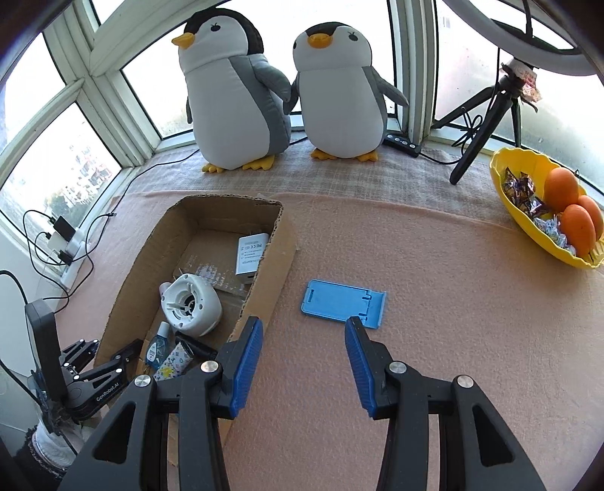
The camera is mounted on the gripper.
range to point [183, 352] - 19.4 centimetres
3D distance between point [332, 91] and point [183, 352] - 34.6 centimetres
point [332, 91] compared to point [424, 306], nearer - point [424, 306]
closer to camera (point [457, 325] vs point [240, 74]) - point [457, 325]
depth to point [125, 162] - 50.6 centimetres
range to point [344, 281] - 23.2 centimetres
